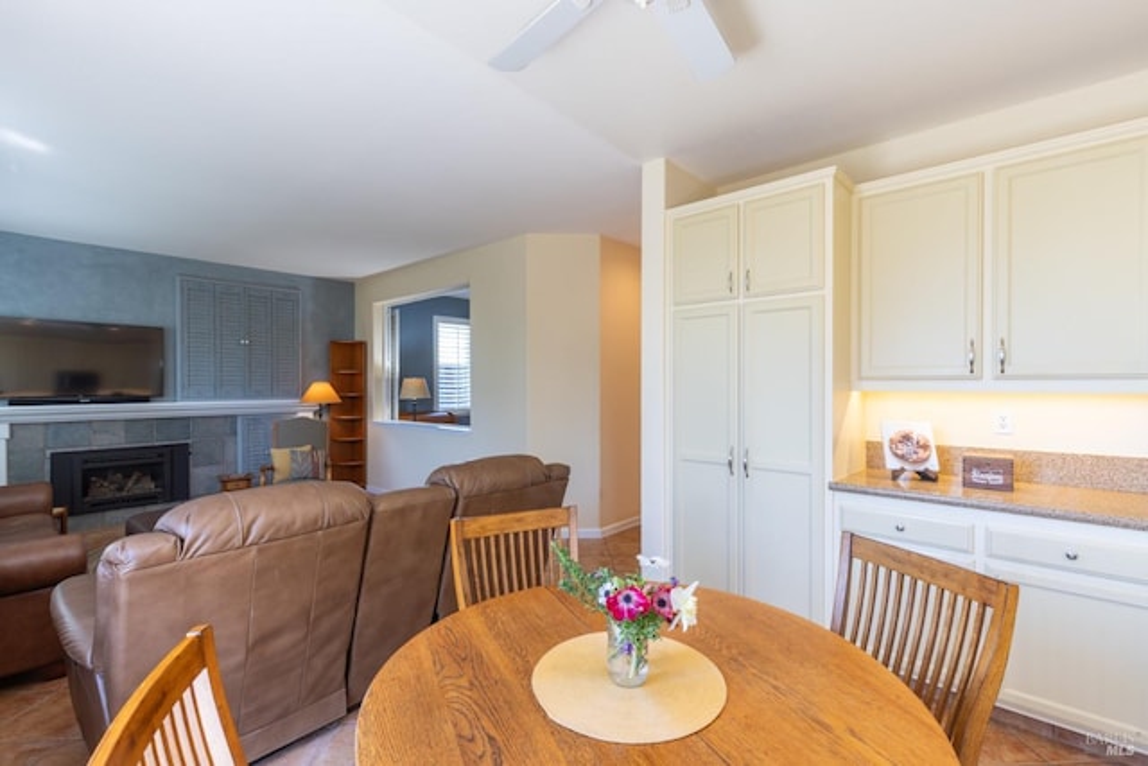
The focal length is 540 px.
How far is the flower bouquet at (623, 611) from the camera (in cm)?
104.3
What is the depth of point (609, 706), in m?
1.06
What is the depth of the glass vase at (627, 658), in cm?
108.1
